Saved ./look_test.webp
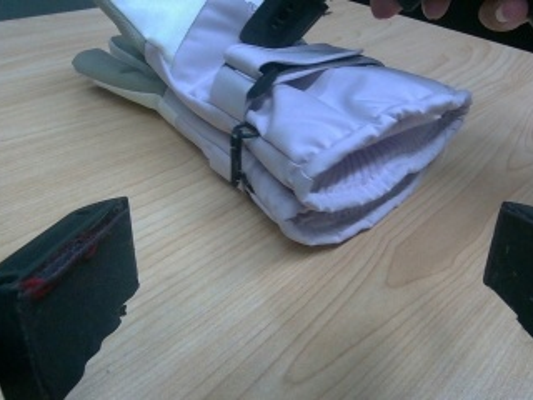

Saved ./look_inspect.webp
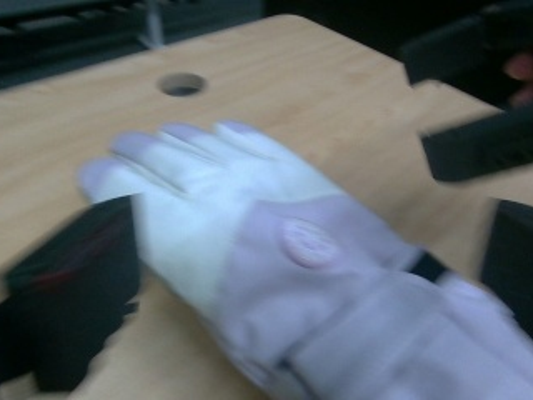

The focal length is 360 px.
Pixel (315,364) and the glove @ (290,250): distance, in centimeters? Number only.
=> 4.5
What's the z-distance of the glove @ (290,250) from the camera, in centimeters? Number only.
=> 15.5
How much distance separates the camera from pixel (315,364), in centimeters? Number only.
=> 13.3
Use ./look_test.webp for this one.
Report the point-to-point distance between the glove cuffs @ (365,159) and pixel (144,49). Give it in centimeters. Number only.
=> 13.7
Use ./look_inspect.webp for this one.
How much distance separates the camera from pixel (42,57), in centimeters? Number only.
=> 157.3
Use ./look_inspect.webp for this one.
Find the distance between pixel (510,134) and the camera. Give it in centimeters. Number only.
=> 12.1
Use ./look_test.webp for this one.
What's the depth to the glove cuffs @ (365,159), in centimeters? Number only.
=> 16.4
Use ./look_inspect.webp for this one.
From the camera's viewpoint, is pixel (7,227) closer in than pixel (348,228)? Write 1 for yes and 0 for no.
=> 0
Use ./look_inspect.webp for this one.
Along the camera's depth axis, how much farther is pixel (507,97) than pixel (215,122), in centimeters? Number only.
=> 9.6
